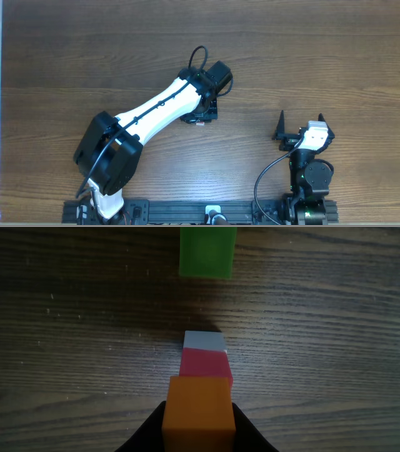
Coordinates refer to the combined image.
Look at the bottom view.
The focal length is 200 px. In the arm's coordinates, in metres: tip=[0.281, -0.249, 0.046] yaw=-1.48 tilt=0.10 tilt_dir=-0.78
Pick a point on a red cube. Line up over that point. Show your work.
Red cube: at (206, 366)
Where the gripper would land: (195, 357)
Gap right in the image ≈ 0.006 m
Gap up in the image ≈ 0.017 m (as if seen from straight overhead; perspective puts the point's pixel below the landing spot)
Image right, in the arm's axes = (cos(yaw), sin(yaw)) = (cos(-1.48), sin(-1.48)) = (0.091, -0.996)
Image up, in the arm's axes = (-sin(yaw), cos(yaw)) = (0.996, 0.091)
Move = gap right * image right + gap up * image up = 0.006 * (0.091, -0.996) + 0.017 * (0.996, 0.091) = (0.017, -0.004) m
Target = tip + move = (0.281, -0.249) + (0.017, -0.004) = (0.298, -0.253) m
Length of the move = sqrt(0.017^2 + (-0.004)^2) = 0.017 m
Lined up already (within 0.02 m)? 0.017 < 0.02, so yes
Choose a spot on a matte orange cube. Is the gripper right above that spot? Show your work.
Matte orange cube: at (199, 410)
Where the gripper would land: (195, 357)
Gap right in the image ≈ 0.000 m
Gap up in the image ≈ 0.016 m (as if seen from straight overhead; perspective puts the point's pixel below the landing spot)
Image right, in the arm's axes = (cos(yaw), sin(yaw)) = (cos(-1.48), sin(-1.48)) = (0.091, -0.996)
Image up, in the arm's axes = (-sin(yaw), cos(yaw)) = (0.996, 0.091)
Move = gap right * image right + gap up * image up = 0.000 * (0.091, -0.996) + 0.016 * (0.996, 0.091) = (0.016, 0.001) m
Target = tip + move = (0.281, -0.249) + (0.016, 0.001) = (0.297, -0.248) m
Length of the move = sqrt(0.016^2 + 0.001^2) = 0.016 m
Lined up (within 0.02 m)? 0.016 < 0.02, so yes
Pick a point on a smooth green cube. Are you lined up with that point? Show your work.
Smooth green cube: at (207, 252)
Where the gripper would land: (195, 357)
Gap right in the image ≈ 0.007 m
Gap up in the image ≈ 0.072 m
Image right, in the arm's axes = (cos(yaw), sin(yaw)) = (cos(-1.48), sin(-1.48)) = (0.091, -0.996)
Image up, in the arm's axes = (-sin(yaw), cos(yaw)) = (0.996, 0.091)
Move = gap right * image right + gap up * image up = 0.007 * (0.091, -0.996) + 0.072 * (0.996, 0.091) = (0.072, 0.000) m
Target = tip + move = (0.281, -0.249) + (0.072, 0.000) = (0.353, -0.249) m
Length of the move = sqrt(0.072^2 + 0.000^2) = 0.072 m
Lined up (within 0.02 m)? 0.072 >= 0.02, so no
